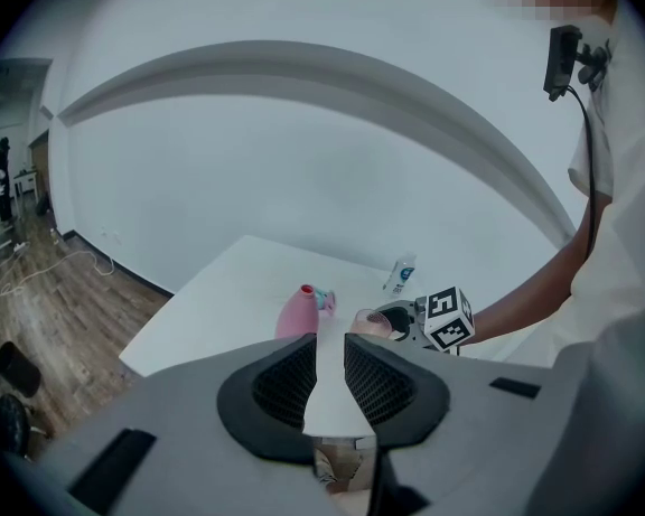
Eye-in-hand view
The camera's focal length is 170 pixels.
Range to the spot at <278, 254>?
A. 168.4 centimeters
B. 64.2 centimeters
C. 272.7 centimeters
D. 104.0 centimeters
B. 64.2 centimeters

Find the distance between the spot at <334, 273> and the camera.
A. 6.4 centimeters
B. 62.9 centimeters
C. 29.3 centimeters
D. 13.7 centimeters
B. 62.9 centimeters

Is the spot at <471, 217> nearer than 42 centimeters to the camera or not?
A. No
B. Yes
A. No

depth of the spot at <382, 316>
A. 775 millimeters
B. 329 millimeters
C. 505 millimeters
B. 329 millimeters

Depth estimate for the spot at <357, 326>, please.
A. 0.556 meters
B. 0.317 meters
B. 0.317 meters

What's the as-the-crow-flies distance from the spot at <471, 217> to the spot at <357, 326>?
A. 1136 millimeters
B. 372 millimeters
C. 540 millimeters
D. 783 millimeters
D. 783 millimeters

